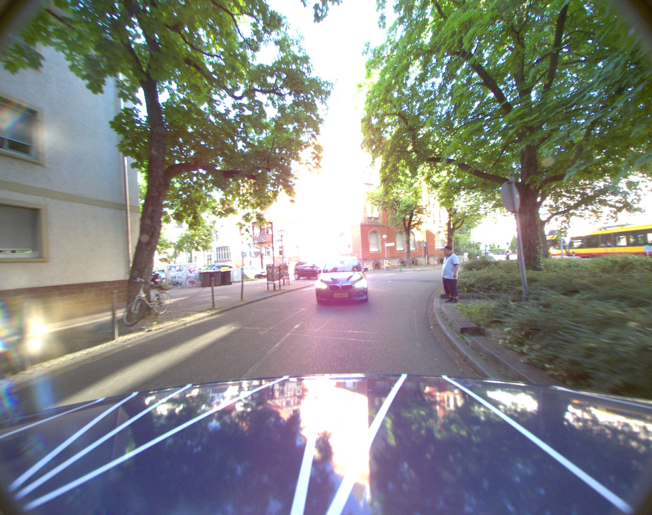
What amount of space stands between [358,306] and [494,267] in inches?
331

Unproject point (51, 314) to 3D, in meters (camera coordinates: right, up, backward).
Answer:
(-8.65, -1.72, -7.19)

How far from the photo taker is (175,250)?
16.0 m

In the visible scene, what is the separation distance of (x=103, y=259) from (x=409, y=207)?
845 inches

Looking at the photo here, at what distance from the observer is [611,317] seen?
270 cm

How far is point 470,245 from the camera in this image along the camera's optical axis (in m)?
38.5

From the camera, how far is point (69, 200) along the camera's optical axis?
7736mm

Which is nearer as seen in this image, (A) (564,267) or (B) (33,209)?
(B) (33,209)

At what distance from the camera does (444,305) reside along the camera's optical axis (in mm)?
6959

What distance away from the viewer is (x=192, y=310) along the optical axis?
816 cm

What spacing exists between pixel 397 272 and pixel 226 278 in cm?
1505

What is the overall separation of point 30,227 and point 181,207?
4199 millimetres

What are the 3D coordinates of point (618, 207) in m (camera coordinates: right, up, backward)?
(18.13, 3.28, -14.27)

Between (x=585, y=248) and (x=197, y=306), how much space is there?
40886mm

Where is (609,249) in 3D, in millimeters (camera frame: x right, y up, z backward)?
(30325, 1187, -24618)

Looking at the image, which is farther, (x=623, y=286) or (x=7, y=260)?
(x=7, y=260)

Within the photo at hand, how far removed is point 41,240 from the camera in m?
7.12

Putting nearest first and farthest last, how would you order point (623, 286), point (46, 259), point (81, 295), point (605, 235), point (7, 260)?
point (623, 286)
point (7, 260)
point (46, 259)
point (81, 295)
point (605, 235)

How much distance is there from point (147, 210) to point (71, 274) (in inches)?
168

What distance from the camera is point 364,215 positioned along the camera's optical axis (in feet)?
85.3

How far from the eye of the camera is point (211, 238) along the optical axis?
28.1 meters

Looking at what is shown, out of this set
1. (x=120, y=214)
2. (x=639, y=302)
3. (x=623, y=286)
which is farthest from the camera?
(x=120, y=214)
